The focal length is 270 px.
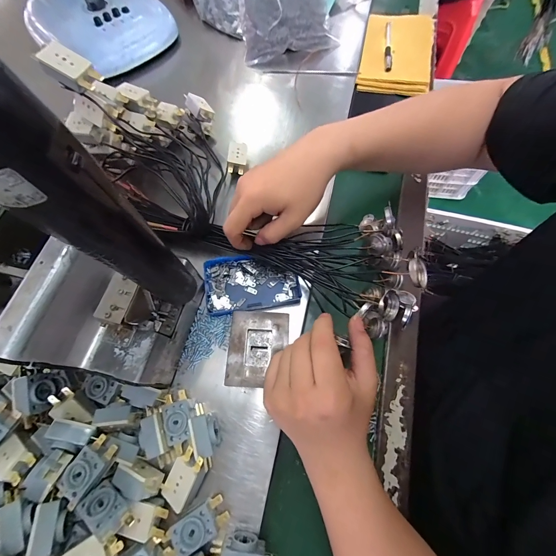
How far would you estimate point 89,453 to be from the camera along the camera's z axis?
0.805ft

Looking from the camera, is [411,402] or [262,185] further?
[411,402]

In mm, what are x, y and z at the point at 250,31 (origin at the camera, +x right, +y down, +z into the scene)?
(-49, -437, 485)

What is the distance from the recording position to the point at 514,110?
272 mm

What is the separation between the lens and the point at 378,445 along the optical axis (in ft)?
0.97

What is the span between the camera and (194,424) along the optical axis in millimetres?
265

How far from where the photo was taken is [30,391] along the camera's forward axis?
267 millimetres

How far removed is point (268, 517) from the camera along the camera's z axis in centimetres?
27.3

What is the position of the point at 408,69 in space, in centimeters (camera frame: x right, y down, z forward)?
(30.3, -48.5, 63.6)

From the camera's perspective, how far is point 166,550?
24.4cm

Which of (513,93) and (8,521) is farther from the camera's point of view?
(513,93)

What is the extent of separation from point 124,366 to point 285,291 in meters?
0.18

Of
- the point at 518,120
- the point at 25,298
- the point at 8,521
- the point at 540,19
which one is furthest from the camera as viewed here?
the point at 540,19

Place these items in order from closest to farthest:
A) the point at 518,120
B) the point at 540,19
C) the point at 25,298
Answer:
the point at 25,298 < the point at 518,120 < the point at 540,19

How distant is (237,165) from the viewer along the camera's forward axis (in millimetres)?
389

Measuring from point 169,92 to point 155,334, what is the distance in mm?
619

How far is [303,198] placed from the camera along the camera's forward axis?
27.8cm

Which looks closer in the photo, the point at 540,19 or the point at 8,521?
the point at 8,521

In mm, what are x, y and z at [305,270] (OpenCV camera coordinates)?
(33, -8, 331)

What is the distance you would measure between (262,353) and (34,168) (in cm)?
24.5

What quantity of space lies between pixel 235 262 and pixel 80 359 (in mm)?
186

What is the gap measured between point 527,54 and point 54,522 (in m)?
2.66

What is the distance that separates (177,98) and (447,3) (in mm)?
1214
